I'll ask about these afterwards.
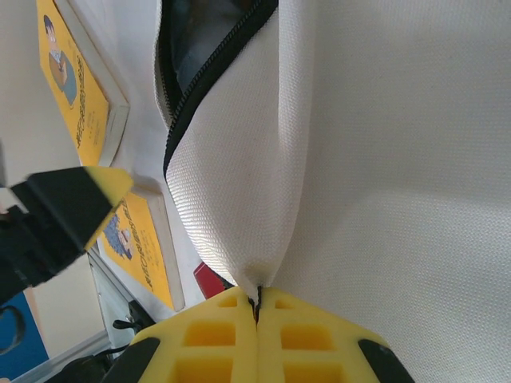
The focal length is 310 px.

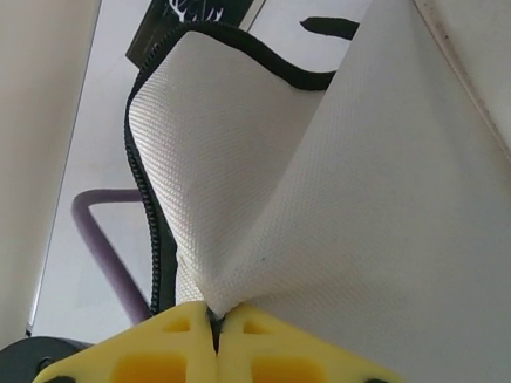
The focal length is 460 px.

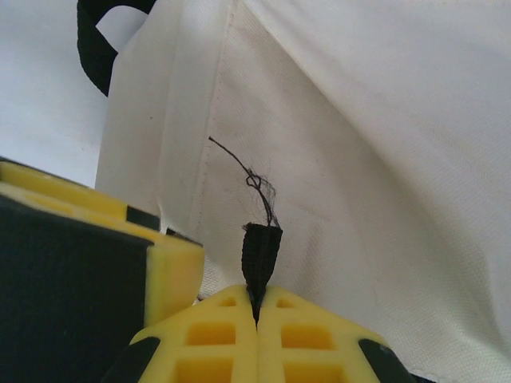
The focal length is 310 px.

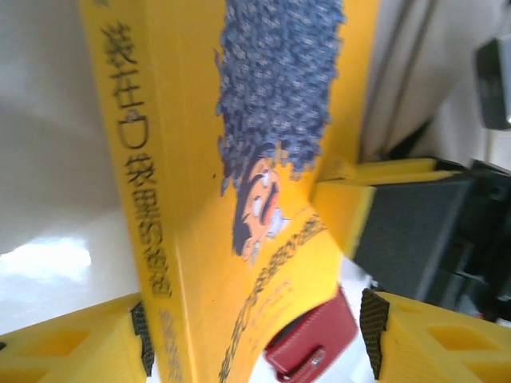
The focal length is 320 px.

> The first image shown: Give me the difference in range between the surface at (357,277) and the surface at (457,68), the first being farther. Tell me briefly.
The surface at (357,277) sits 5.6 cm further back.
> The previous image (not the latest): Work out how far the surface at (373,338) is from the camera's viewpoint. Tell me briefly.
I'd estimate 6.4 cm.
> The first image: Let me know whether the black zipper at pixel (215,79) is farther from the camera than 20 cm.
no
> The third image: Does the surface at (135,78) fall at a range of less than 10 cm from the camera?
no
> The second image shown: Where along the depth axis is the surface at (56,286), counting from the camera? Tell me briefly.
60.5 cm.
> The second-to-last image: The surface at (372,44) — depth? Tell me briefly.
That's 14.0 cm.
